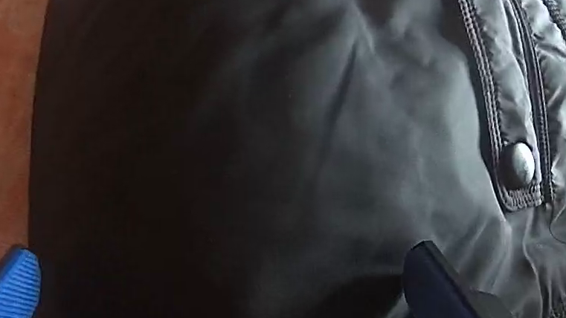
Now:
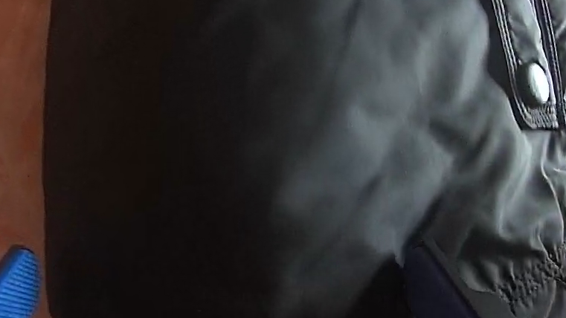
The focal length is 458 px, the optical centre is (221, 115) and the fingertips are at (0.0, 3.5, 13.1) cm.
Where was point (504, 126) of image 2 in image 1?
[489, 211]
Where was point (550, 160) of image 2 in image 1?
[533, 237]
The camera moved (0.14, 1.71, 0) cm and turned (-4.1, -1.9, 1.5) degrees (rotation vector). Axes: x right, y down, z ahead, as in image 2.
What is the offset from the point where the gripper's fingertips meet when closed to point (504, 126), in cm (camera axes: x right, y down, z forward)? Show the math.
Match in image 1: (489, 211)
Lens distortion: too large to triangulate
Depth ≈ 13.8 cm
Right of the camera ≈ 9.9 cm
Down from the camera ≈ 0.4 cm
Offset = (right, down, depth) − fingertips = (9.9, 0.4, 13.8) − (0.0, 3.5, 13.1) = (9.9, -3.1, 0.7) cm
Between the fingers? no
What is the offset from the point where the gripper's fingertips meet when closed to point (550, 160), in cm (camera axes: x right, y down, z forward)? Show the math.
Match in image 1: (533, 237)
Lens distortion: too large to triangulate
Depth ≈ 14.3 cm
Right of the camera ≈ 12.8 cm
Down from the camera ≈ 1.8 cm
Offset = (right, down, depth) − fingertips = (12.8, 1.8, 14.3) − (0.0, 3.5, 13.1) = (12.8, -1.7, 1.2) cm
Between the fingers? no
